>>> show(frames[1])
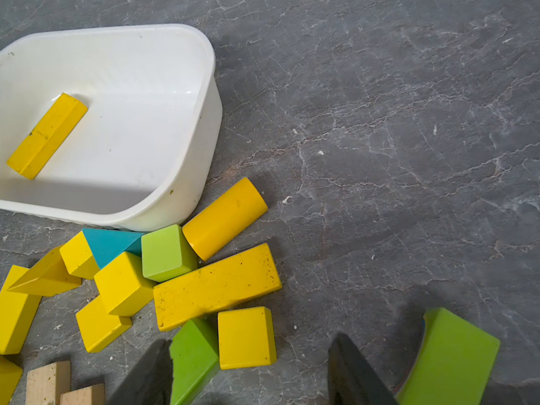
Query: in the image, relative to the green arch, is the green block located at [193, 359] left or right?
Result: Left
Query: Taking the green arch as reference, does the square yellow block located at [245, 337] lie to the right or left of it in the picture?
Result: Left
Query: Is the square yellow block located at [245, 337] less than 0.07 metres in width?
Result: Yes
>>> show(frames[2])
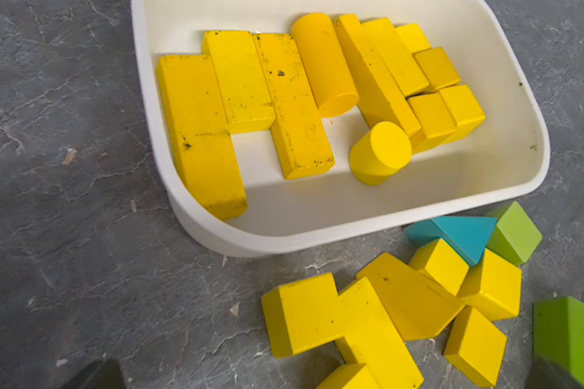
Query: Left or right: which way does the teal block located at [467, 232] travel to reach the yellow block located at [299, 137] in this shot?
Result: Left
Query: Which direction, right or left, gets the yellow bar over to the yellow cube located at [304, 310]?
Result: Right
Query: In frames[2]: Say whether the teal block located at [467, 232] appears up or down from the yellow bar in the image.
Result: Down
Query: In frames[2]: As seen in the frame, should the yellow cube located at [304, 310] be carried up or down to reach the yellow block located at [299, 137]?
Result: Up
